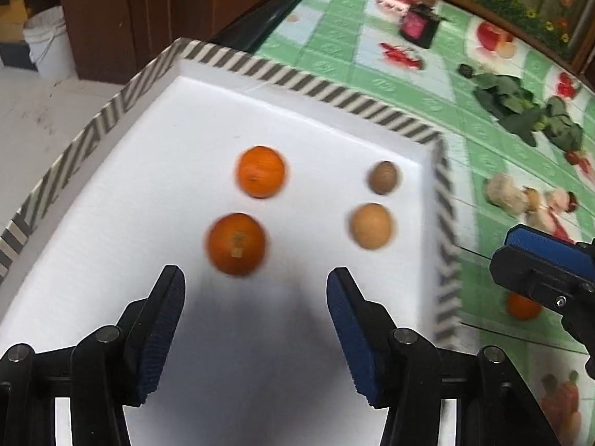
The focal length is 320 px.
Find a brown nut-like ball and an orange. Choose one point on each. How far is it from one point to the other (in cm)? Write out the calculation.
Brown nut-like ball: pixel (371, 221), depth ≈ 17.5 cm
Orange: pixel (259, 174), depth ≈ 18.0 cm
Gap in the image plane ≈ 7.0 cm
Depth gap = 18.0 - 17.5 = 0.5 cm
Straight-line distance = √(gap in the image plane² + depth gap²) = √(7.0² + 0.5²) = 7.0 cm
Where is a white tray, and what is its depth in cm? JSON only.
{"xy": [257, 429], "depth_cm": 12.2}
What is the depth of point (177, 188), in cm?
19.0
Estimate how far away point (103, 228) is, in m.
0.166
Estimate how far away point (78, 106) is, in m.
1.326
